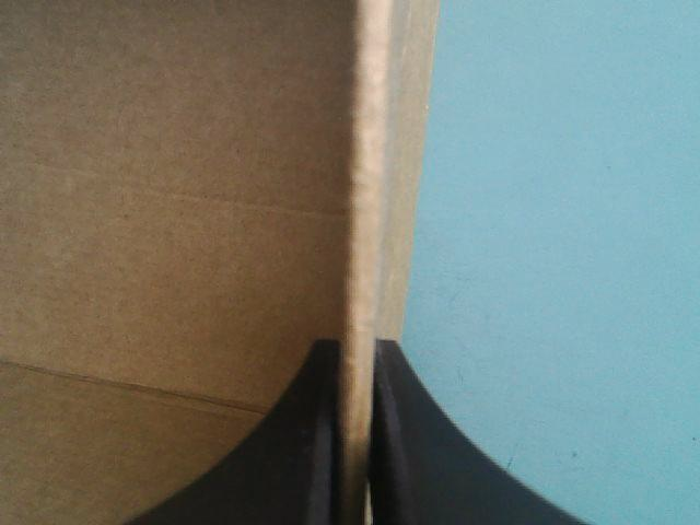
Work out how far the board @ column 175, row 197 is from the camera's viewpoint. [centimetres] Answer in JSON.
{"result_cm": 18.1}
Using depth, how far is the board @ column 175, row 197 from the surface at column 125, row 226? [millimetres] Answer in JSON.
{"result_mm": 20}
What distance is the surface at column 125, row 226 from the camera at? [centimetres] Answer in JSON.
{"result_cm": 18.3}
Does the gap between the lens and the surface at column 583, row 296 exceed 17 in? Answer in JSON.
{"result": false}
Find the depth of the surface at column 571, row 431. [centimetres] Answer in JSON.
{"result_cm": 31.2}
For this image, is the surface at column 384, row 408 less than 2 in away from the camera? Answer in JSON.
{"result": false}
